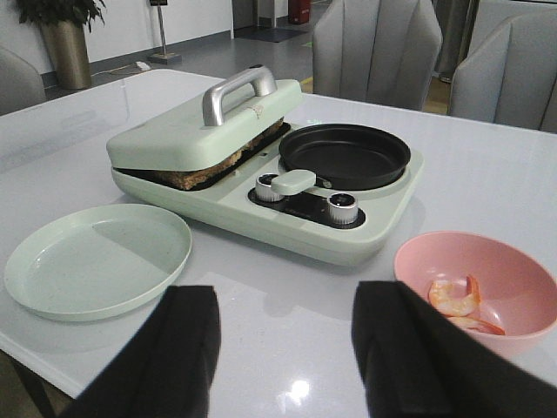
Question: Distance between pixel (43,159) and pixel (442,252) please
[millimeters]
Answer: 615 mm

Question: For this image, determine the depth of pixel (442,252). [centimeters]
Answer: 42 cm

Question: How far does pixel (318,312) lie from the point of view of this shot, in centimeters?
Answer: 41 cm

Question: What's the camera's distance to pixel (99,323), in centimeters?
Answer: 40 cm

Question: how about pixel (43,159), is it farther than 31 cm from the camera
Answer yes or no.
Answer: Yes

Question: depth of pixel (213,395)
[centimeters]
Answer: 33 cm

